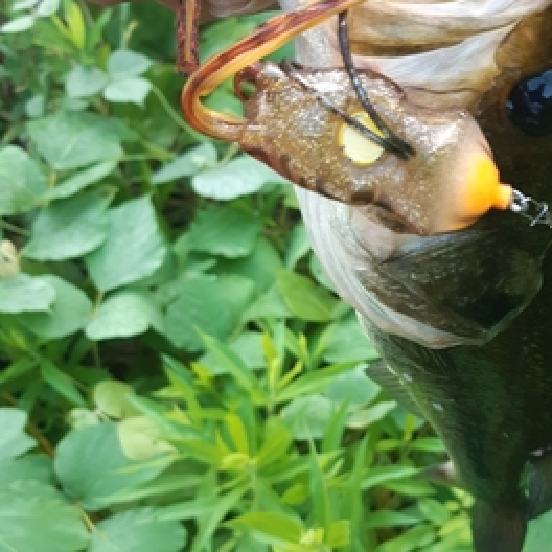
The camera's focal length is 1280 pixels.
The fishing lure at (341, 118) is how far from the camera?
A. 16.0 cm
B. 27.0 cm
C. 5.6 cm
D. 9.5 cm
B
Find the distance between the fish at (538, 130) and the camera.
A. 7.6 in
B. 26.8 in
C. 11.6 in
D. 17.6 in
C
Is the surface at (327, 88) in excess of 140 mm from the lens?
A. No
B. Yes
B
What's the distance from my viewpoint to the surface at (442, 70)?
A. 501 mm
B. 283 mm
B
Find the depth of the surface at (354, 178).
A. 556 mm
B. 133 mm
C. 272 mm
C
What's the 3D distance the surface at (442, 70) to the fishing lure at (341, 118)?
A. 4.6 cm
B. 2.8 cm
B
